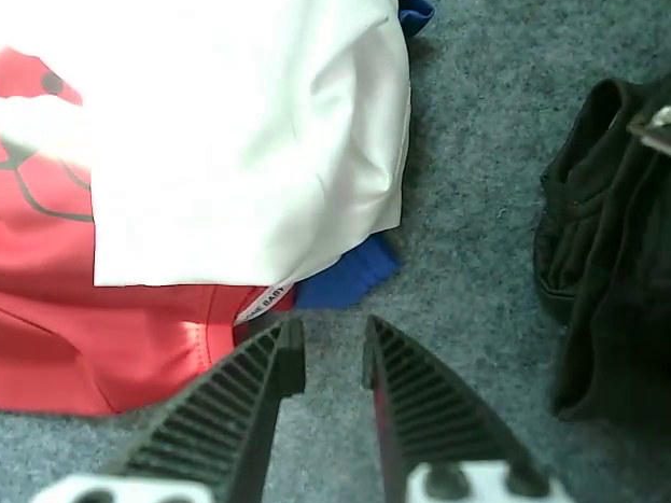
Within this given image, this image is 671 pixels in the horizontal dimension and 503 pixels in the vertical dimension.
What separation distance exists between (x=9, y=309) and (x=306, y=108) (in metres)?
0.16

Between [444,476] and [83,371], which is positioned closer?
[444,476]

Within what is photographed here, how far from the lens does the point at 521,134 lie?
24.0 cm

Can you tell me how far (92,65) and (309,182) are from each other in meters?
0.11

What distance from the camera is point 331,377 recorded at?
9.62 inches

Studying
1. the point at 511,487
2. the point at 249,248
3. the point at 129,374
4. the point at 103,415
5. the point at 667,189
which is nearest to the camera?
the point at 511,487

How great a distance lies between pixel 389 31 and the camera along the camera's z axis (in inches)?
7.73

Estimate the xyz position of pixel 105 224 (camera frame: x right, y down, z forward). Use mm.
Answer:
(-90, -11, 190)

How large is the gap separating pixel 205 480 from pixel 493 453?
0.05 m

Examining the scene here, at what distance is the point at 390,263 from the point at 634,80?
148 millimetres

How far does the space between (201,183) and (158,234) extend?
2.6 centimetres

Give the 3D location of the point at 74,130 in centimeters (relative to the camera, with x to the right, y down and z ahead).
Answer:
(-11.0, -5.1, 20.5)

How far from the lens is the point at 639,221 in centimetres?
19.9

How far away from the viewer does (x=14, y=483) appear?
0.26 meters

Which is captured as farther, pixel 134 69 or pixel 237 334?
pixel 237 334

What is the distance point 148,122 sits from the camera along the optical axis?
0.18m

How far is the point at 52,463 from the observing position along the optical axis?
25.8cm

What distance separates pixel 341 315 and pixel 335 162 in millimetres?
93

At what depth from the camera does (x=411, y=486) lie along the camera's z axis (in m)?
0.07

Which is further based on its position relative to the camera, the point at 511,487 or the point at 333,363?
the point at 333,363

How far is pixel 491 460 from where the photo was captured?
80 millimetres

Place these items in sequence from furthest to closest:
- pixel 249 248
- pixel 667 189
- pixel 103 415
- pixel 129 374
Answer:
pixel 103 415
pixel 129 374
pixel 667 189
pixel 249 248

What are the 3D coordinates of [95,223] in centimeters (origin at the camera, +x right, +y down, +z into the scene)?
(-9.6, -1.1, 19.4)
